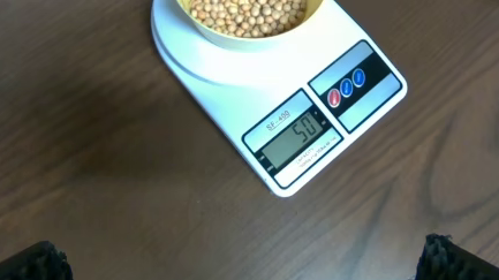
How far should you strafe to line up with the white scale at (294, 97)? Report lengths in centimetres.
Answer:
right by 4.1
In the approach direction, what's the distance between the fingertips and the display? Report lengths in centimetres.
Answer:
20.2
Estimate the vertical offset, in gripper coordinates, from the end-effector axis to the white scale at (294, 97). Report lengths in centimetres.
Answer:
down by 3.9
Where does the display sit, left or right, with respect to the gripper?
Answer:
right
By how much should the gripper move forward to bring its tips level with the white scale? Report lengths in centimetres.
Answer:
22.0
